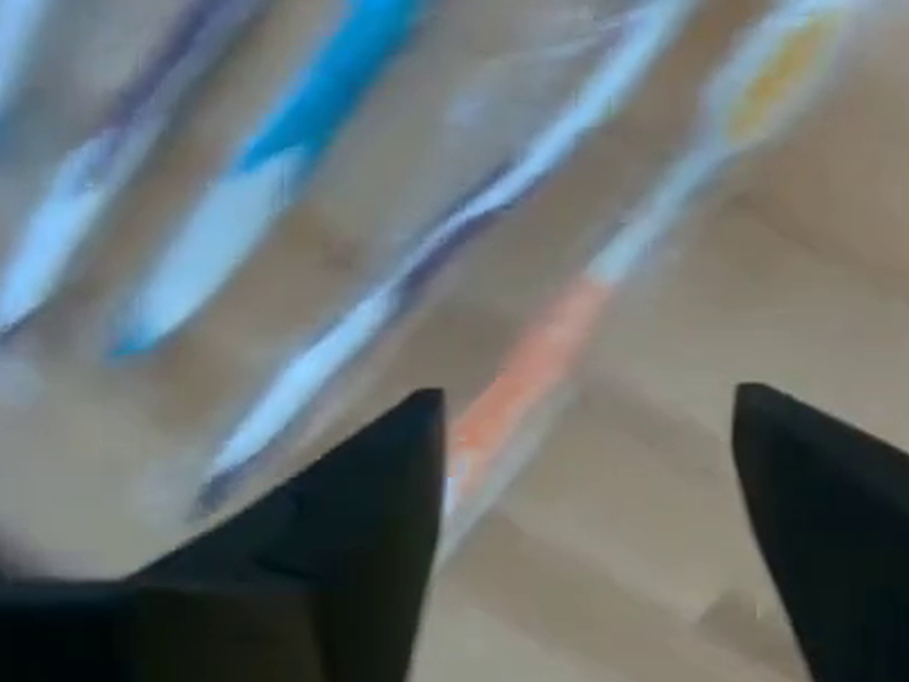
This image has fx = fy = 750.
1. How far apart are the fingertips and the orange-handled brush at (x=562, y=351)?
5.3 centimetres
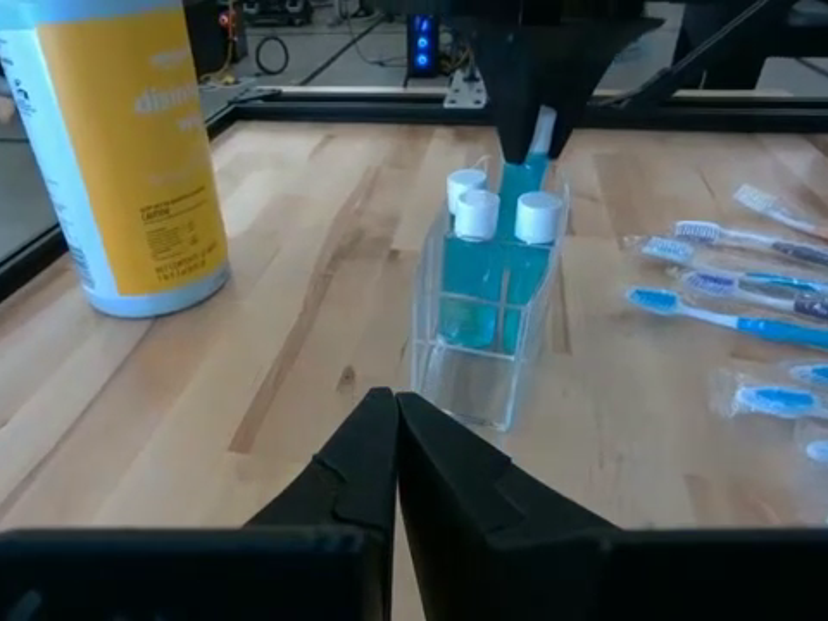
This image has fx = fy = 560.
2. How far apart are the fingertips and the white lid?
22.0 centimetres
